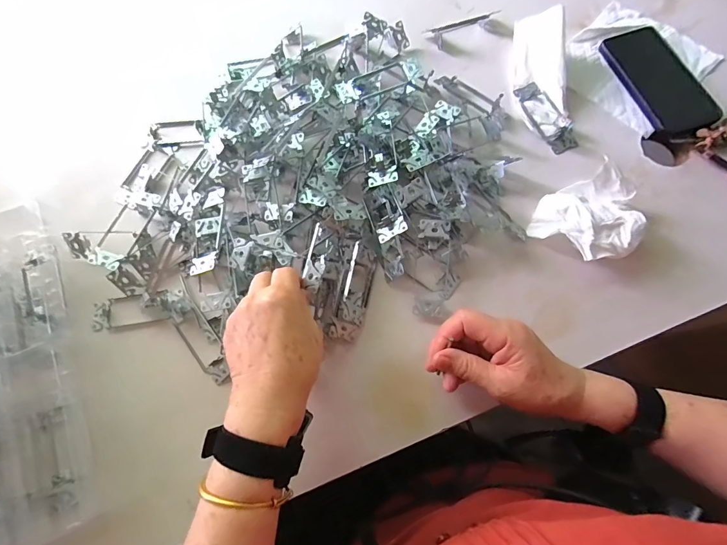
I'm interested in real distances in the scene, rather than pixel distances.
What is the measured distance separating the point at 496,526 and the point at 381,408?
5.46 inches

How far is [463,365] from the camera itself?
0.33 metres

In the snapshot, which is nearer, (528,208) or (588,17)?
(528,208)

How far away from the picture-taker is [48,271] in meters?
0.38

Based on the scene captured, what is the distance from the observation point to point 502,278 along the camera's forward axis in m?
0.41

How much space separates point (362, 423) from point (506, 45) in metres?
0.52

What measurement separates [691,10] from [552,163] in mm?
328

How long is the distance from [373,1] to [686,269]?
524 mm

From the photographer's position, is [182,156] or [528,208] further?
[182,156]

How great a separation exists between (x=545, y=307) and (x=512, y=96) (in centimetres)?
28.2

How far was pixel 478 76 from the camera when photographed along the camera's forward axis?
0.52 m

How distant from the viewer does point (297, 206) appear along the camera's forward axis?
0.41 meters

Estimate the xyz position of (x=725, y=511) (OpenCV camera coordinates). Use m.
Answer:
(0.303, 0.202, 0.304)

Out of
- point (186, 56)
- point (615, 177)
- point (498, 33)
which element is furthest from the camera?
point (186, 56)

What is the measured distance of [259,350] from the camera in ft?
0.90

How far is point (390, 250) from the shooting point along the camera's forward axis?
0.43 meters

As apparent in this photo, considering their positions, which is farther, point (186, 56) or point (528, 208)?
point (186, 56)

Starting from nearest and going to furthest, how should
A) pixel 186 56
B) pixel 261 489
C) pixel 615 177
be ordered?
pixel 261 489, pixel 615 177, pixel 186 56

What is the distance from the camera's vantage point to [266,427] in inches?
9.95

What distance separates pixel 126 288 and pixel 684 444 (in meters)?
0.56

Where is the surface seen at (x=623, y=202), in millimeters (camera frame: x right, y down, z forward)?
(285, -76, 411)

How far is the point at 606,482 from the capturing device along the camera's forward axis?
1.149ft

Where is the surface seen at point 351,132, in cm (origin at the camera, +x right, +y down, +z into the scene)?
(-1.5, -16.5, 43.9)
